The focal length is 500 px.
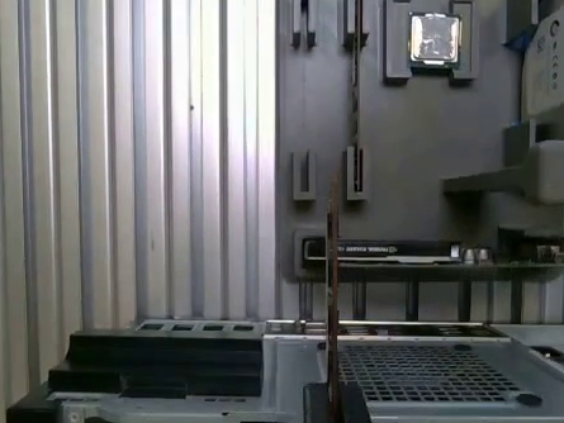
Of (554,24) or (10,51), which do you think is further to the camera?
(10,51)

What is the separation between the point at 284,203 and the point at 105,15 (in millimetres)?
180

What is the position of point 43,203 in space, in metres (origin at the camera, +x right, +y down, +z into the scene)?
(-0.168, -0.005, 0.359)

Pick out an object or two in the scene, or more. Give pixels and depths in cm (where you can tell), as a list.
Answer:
- green expansion card [449, 253]: 28.2 cm
- ram [333, 265]
- processor [435, 38]: 34.2 cm

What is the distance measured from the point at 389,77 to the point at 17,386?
34.4 cm

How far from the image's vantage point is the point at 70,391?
205 millimetres

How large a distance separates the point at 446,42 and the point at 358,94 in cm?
6.9

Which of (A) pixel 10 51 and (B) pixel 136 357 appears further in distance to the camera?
(A) pixel 10 51

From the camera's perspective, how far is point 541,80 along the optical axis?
323mm

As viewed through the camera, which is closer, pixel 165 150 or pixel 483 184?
pixel 483 184

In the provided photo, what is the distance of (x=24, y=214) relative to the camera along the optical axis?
1.180ft

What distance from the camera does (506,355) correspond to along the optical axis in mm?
277

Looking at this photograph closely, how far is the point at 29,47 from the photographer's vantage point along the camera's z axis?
0.36 meters

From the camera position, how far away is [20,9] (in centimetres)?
36.0

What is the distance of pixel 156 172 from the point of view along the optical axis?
359 millimetres

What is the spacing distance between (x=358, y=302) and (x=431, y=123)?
13.7 centimetres

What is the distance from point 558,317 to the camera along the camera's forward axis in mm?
361

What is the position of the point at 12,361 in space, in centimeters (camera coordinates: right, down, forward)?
(-19.5, 10.9, 35.9)
